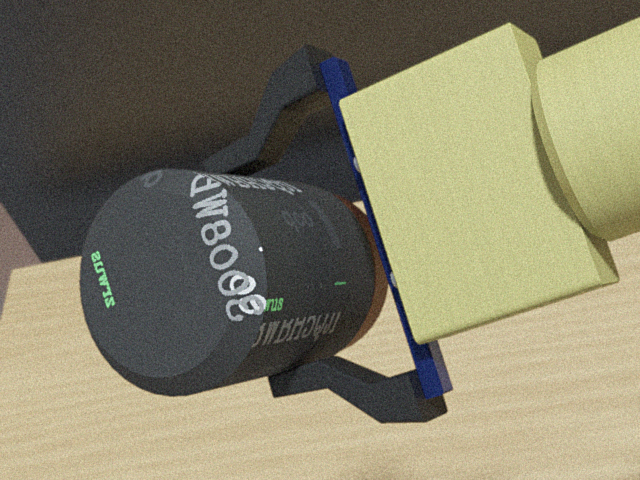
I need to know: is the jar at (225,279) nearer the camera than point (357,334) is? yes
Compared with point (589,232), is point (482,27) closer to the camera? no
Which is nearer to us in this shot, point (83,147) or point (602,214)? point (602,214)
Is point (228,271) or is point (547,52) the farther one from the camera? point (547,52)
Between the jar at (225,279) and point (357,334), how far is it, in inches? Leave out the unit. 3.4
